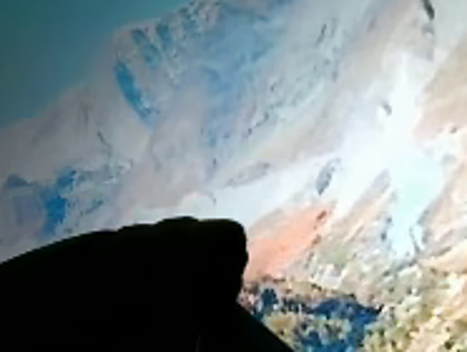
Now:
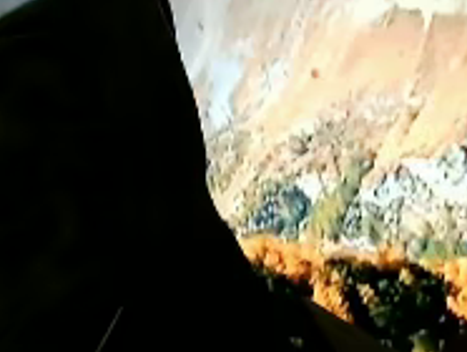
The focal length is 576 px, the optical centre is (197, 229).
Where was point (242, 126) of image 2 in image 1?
[436, 262]
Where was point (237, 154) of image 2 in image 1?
[424, 302]
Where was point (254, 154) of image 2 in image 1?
[450, 307]
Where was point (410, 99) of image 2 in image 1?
out of view
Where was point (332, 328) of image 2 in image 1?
on the gripper
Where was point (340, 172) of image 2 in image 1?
out of view
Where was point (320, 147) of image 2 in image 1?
out of view
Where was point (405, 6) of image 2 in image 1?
out of view
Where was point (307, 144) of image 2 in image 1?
out of view
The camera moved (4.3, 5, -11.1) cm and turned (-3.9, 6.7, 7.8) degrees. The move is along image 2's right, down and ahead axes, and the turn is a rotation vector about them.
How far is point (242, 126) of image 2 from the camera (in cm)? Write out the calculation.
Match in image 1: (436, 262)
Lens distortion: small
Without the rotation = (436, 262) rotated by (3.9, -6.7, -7.8) degrees = (360, 195)
Parallax in x = 360 - 242 = 118 px
Pixels from centre = 360 - 197 = 163 px
Depth = (focal length × move right - pixels from centre × move ahead) / parallax = (576 × 4.3 - 163 × (-11.1)) / 118 = (2476.8 - (-1809.3)) / 118 = 4286.1 / 118 = 36.3 cm
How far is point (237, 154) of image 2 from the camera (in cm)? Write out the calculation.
Match in image 1: (424, 302)
Lens distortion: small
Without the rotation = (424, 302) rotated by (3.9, -6.7, -7.8) degrees = (353, 235)
Parallax in x = 353 - 237 = 116 px
Pixels from centre = 353 - 197 = 156 px
Depth = (focal length × move right - pixels from centre × move ahead) / parallax = (576 × 4.3 - 156 × (-11.1)) / 116 = (2476.8 - (-1731.6)) / 116 = 4208.4 / 116 = 36.3 cm
